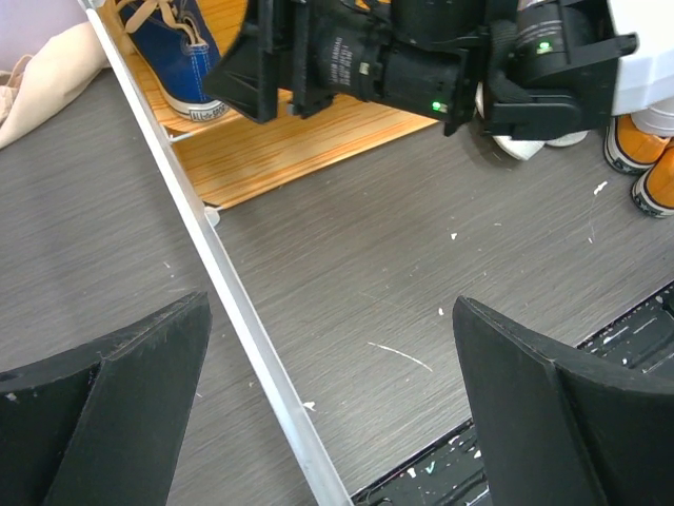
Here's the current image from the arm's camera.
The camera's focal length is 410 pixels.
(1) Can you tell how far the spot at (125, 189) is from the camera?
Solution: approx. 55.4 cm
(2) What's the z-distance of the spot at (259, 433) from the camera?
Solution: approx. 43.8 cm
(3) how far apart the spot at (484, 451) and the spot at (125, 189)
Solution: approx. 56.5 cm
